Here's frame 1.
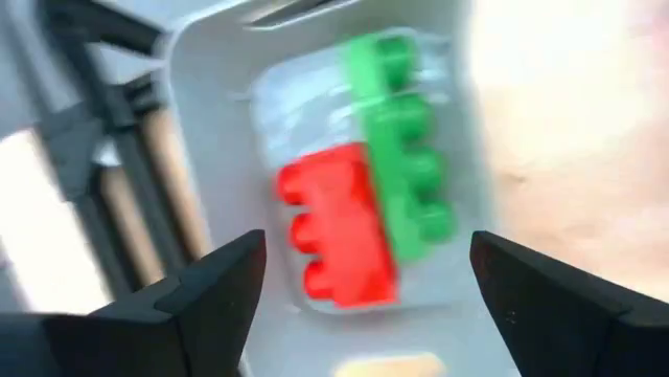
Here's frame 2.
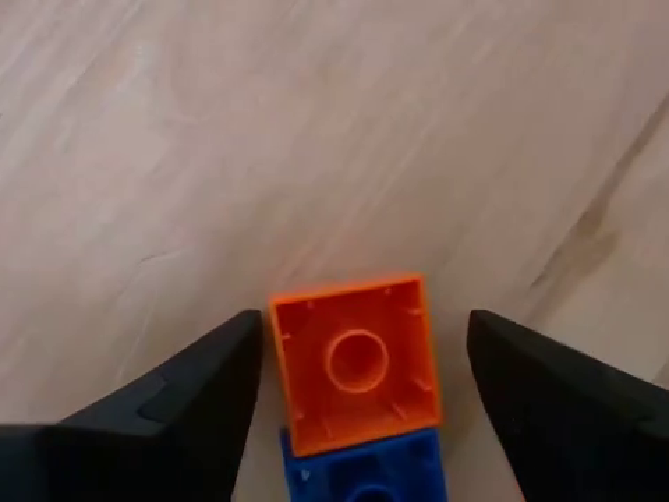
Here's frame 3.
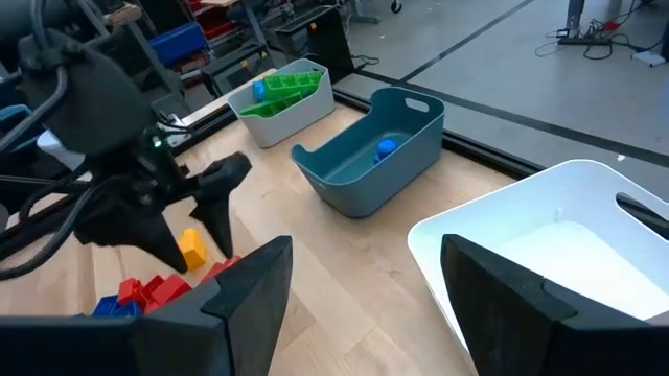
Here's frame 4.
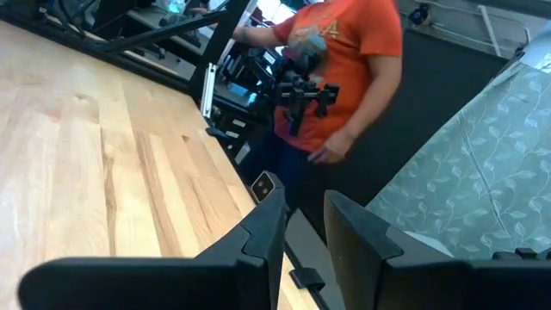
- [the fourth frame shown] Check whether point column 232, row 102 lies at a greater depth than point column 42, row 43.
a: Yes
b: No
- a
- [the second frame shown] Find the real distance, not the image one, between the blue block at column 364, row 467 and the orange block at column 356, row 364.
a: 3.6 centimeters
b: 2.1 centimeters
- b
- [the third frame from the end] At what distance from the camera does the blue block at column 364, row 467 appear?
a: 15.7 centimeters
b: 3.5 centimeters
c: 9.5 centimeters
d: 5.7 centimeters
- c
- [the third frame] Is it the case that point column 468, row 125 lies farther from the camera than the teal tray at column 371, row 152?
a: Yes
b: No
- a
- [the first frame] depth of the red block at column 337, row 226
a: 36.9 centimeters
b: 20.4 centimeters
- b
